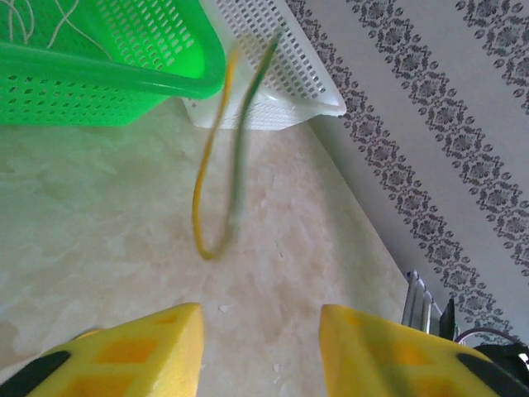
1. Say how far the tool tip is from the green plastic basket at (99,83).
143 mm from the fingertips.
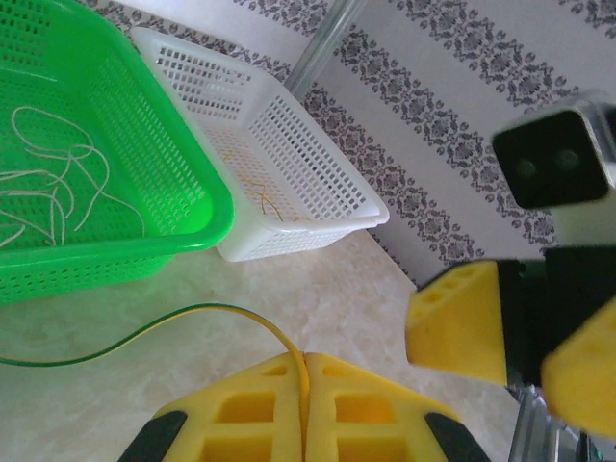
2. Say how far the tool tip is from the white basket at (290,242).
343 mm from the fingertips.
